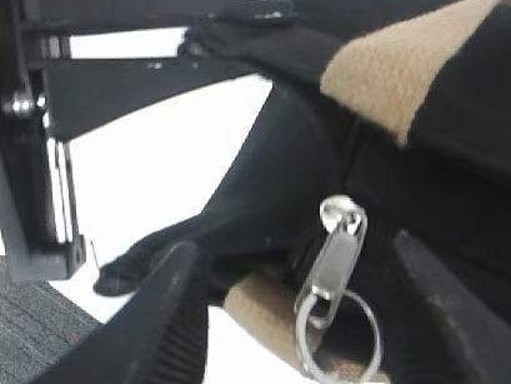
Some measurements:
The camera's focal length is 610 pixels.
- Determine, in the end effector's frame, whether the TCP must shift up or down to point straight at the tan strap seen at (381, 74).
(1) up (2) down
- 1
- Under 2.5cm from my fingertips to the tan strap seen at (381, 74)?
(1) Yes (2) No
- 2
